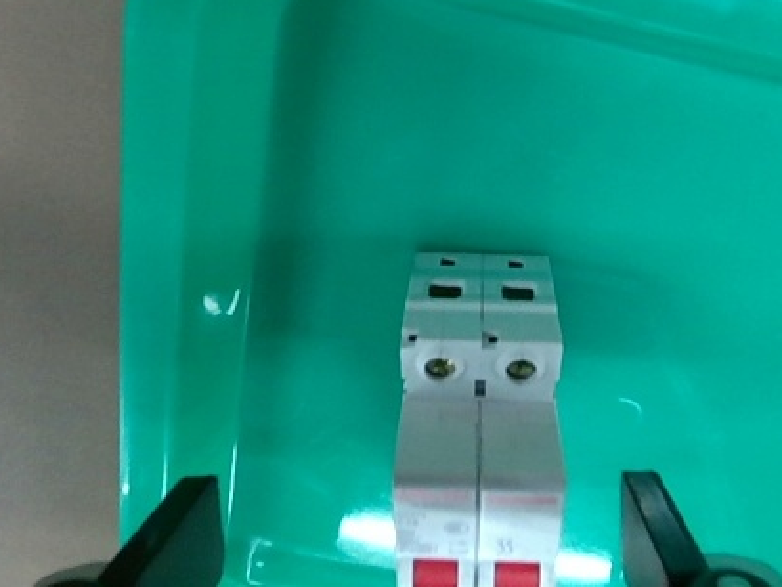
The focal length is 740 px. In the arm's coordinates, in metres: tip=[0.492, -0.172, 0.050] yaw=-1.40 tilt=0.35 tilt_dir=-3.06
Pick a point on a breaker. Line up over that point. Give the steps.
Breaker: at (478, 478)
Going straight down, the gripper lands at: (420, 492)
Gap right in the picture: about 0.013 m
Gap up in the picture: about 0.011 m
Picture right, in the arm's axes = (cos(yaw), sin(yaw)) = (cos(-1.40), sin(-1.40)) = (0.170, -0.985)
Picture up, in the arm's axes = (-sin(yaw), cos(yaw)) = (0.985, 0.170)
Move = gap right * picture right + gap up * picture up = 0.013 * (0.170, -0.985) + 0.011 * (0.985, 0.170) = (0.013, -0.011) m
New position = tip + move = (0.492, -0.172) + (0.013, -0.011) = (0.505, -0.183) m
Distance to move = sqrt(0.013^2 + (-0.011)^2) = 0.017 m
Lined up before moving (within 0.02 m)? 0.017 < 0.02, so yes
